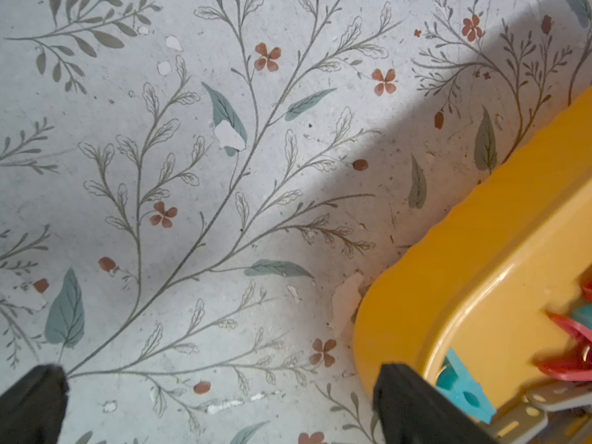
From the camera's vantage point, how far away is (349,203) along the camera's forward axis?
183 millimetres

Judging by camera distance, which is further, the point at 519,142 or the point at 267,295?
the point at 519,142

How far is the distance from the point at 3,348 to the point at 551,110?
0.299m

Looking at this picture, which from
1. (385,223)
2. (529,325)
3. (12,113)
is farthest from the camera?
(529,325)

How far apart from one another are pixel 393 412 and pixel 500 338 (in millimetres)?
133

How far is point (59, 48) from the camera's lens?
13.6 cm

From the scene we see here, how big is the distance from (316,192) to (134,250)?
0.092 metres

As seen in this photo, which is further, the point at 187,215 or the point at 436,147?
the point at 436,147

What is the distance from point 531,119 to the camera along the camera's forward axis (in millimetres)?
208

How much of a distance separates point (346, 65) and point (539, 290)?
0.151 meters

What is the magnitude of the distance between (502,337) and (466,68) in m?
0.133

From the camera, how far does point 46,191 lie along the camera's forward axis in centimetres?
14.0

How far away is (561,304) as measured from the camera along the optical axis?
21.5 centimetres

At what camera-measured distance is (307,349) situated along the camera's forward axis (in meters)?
0.184

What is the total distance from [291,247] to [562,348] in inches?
6.23

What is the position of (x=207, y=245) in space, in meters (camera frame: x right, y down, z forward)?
(-0.044, 0.010, 0.165)

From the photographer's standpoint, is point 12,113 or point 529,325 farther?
point 529,325

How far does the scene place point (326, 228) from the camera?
0.181 meters

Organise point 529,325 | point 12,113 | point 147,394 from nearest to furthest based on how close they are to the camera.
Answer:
point 12,113, point 147,394, point 529,325

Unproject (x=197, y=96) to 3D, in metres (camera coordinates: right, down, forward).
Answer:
(-0.048, -0.057, 0.157)

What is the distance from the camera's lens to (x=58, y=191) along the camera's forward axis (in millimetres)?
142

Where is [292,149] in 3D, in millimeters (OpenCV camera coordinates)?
(-3, -34, 173)

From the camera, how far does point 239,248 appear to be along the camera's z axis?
0.170 m
